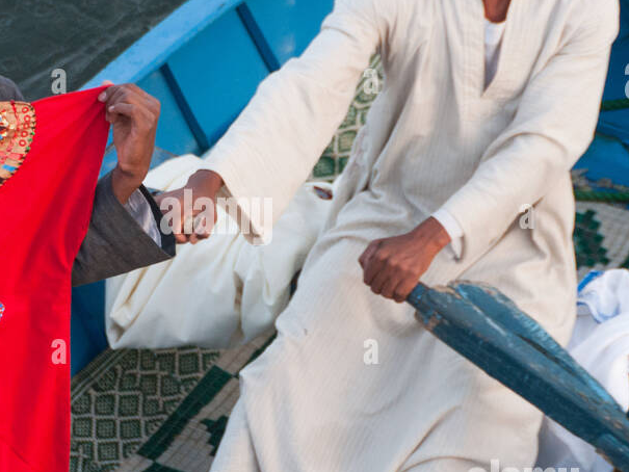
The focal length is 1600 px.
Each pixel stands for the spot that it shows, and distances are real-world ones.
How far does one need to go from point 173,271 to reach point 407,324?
857 mm

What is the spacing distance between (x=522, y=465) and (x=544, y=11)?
1229 mm

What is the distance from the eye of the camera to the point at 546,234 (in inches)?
177

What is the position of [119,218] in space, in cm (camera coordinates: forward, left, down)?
(331, 41, -4)

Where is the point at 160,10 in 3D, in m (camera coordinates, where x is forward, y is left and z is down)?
(8.70, 0.84, -1.22)

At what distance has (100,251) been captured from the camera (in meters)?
3.34

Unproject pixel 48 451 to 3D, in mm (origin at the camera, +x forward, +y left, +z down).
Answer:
(3385, 568, 461)

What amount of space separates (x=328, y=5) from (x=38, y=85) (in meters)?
2.55

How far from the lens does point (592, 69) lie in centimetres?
443

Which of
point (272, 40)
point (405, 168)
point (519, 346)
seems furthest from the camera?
point (272, 40)

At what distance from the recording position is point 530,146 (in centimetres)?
428

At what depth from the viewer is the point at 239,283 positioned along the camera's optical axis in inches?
193

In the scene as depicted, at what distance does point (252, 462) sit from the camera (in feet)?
13.9

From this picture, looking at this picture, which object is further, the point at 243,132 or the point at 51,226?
the point at 243,132

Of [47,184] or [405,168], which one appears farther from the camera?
[405,168]

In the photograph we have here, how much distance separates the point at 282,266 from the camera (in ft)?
16.1

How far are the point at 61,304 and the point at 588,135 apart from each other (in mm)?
1724

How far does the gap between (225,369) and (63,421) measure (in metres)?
1.80

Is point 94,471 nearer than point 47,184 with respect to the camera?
No

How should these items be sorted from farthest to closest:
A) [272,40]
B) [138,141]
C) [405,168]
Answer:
1. [272,40]
2. [405,168]
3. [138,141]

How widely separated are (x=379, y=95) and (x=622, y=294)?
900 mm

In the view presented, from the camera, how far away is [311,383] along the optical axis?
14.2ft

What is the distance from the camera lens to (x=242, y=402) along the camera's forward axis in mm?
4301
